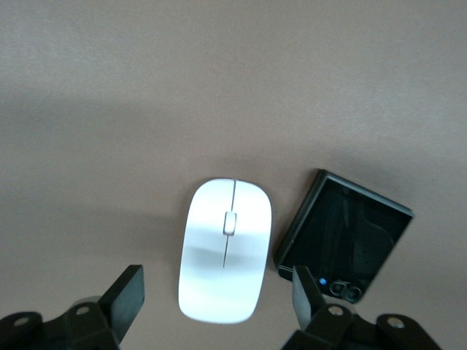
What about the phone located at (342, 233), within 20cm of the jaw tips? Answer yes or no. Yes
How big is the sideways gap from the hand to the mouse located at (227, 251), and which way in centimetres? Right 0.5cm
how far is the mouse located at (227, 251) in front of gripper along the direction its pointing
[centimetres] 2.0cm
